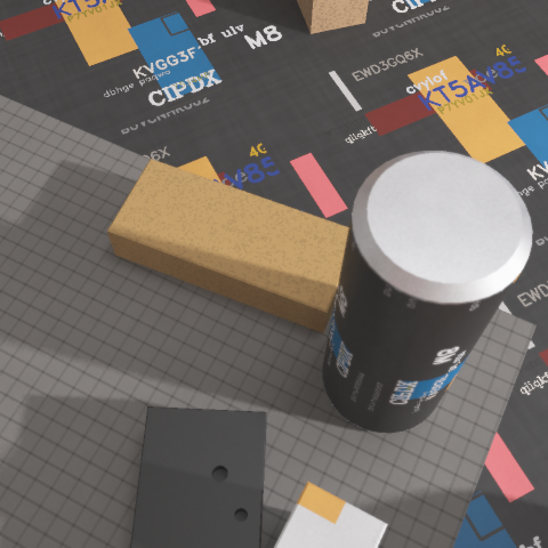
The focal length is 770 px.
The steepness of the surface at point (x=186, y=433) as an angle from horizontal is 0°.
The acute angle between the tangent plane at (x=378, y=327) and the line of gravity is 0°.
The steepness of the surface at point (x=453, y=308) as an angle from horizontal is 89°.
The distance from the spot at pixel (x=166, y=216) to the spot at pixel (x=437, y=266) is 17 cm.
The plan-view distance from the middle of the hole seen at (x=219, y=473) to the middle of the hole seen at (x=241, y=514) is 2 cm.
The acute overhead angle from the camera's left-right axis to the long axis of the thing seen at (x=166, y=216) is 22°.
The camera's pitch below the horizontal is 62°.
